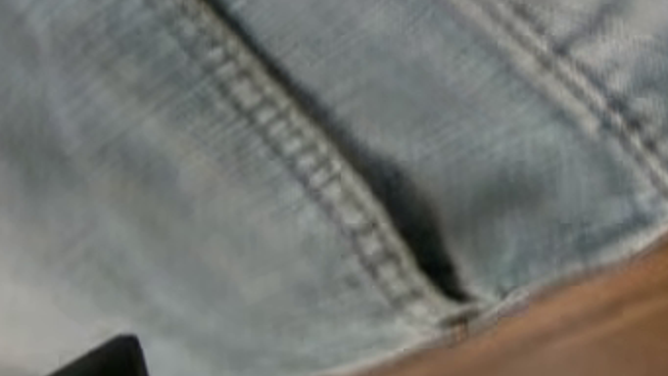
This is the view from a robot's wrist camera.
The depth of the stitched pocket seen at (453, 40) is 111 millimetres.
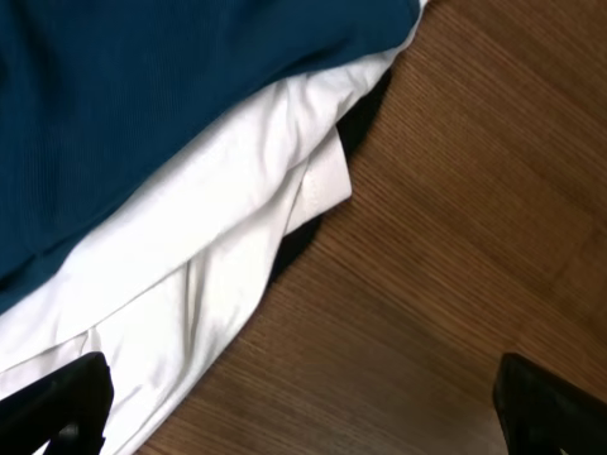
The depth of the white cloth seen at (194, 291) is 175 millimetres.
